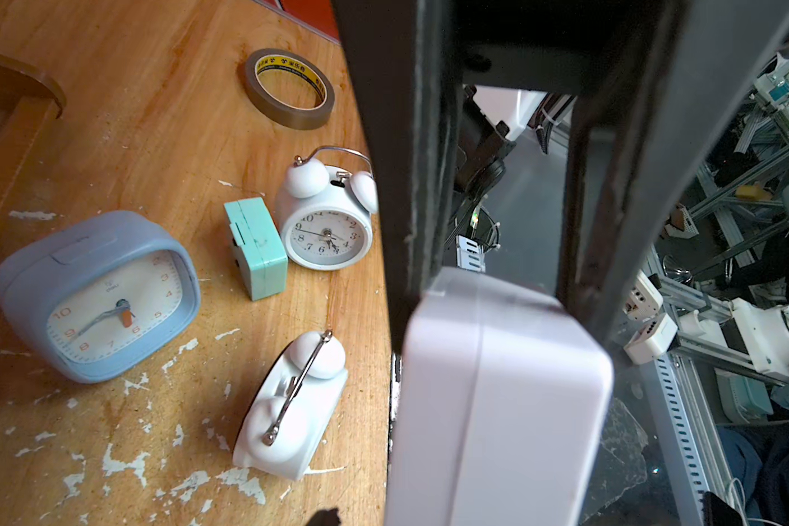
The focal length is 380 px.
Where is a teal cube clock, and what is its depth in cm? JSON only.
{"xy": [257, 244], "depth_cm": 29.4}
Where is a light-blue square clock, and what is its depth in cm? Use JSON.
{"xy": [97, 293], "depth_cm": 22.3}
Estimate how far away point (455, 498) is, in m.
0.06
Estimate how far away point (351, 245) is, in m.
0.35
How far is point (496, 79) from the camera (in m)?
0.10
